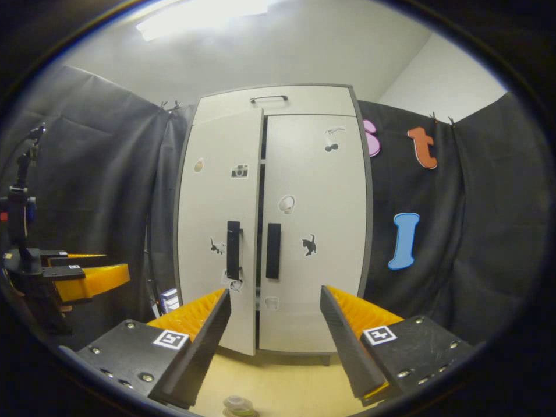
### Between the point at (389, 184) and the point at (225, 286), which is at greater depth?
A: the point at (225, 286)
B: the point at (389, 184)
B

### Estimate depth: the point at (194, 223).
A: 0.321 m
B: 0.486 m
B

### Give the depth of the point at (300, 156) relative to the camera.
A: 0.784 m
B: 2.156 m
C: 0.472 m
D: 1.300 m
C

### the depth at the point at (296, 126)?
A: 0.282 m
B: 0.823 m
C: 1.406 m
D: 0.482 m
D

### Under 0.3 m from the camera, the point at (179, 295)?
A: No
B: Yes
A

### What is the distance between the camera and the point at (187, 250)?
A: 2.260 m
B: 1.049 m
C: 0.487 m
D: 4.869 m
C

